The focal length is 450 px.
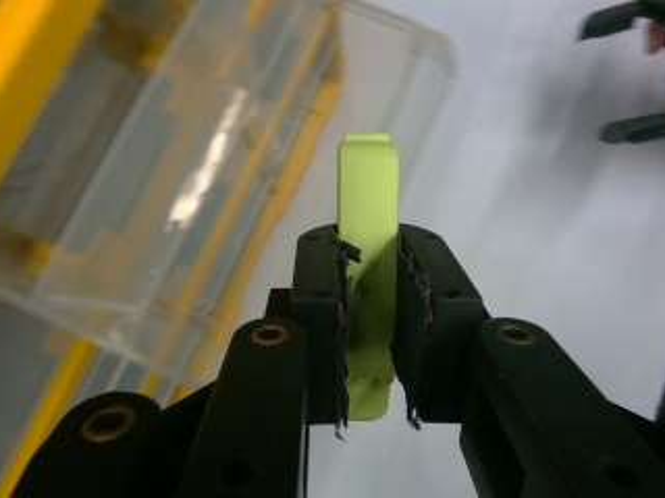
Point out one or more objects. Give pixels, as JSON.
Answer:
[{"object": "clear drawer", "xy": [196, 177]}]

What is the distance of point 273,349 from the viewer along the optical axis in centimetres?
6.8

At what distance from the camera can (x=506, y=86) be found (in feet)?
1.445

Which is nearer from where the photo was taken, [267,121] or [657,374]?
[267,121]

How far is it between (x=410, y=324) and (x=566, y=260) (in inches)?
14.99

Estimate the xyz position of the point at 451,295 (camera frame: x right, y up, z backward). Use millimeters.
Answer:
(20, -8, -77)

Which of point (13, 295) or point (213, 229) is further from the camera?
point (213, 229)

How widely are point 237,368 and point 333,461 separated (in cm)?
35.9

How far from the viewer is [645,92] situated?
1.428 feet

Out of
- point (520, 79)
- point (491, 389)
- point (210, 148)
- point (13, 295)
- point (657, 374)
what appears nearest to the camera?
point (491, 389)

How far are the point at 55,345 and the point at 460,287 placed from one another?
175 mm

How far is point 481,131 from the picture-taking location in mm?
432

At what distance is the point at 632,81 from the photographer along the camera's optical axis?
17.24 inches

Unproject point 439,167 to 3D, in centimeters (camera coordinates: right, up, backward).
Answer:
(10.1, 7.7, -42.7)

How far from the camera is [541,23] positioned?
17.77 inches

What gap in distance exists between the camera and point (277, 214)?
1.323 ft

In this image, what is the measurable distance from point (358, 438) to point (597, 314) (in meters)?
0.236

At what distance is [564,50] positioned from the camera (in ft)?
1.462
